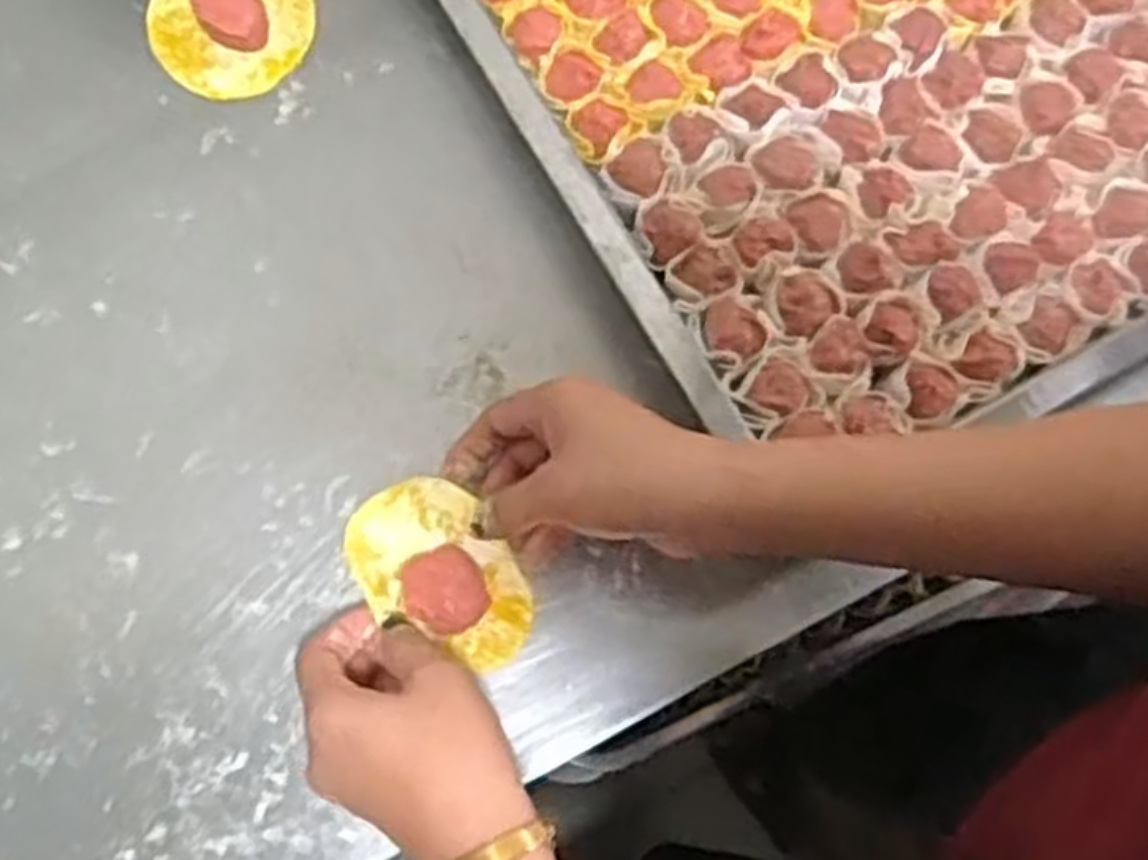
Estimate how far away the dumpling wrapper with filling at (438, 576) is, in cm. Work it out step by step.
Edges: (382, 490), (499, 670)
Physical span ≈ 9.1 cm
Span in pixels = √((499 - 382)² + (670 - 490)²) = 215 px
Focal length ≈ 1200 px
Distance from the camera = focal length × physical span / span in pixels = 1200 × 9.1 / 215 = 50.8 cm
